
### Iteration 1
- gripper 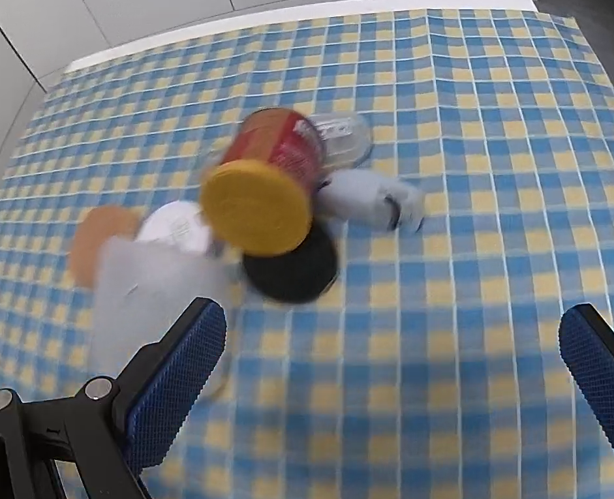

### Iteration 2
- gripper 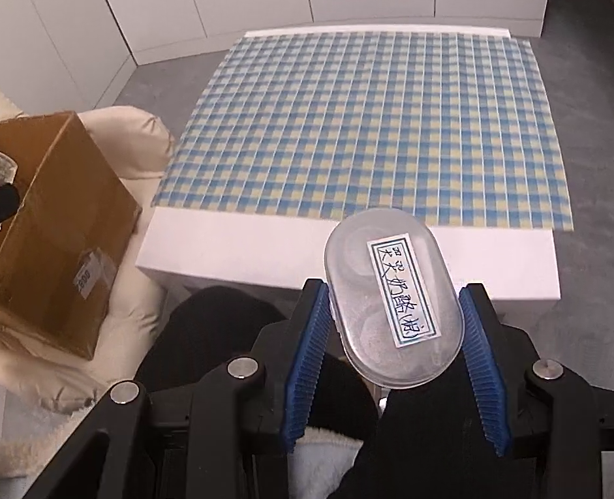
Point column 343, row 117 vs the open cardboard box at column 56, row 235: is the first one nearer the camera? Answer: Nope.
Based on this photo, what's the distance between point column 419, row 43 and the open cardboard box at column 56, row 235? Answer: Approximately 26 inches.
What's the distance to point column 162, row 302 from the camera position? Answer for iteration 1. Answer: The camera is 8 inches from point column 162, row 302.
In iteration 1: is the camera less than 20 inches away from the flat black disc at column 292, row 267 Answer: Yep.
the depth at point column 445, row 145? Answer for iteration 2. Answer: It's roughly 20 inches from the lens.
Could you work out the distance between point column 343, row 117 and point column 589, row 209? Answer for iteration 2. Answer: That's roughly 30 inches.
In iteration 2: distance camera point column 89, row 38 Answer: 52 inches or so.
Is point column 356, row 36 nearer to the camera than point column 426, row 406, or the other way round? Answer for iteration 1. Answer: Pretty sure it's point column 426, row 406.
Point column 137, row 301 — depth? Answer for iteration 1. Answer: 8 inches, roughly.
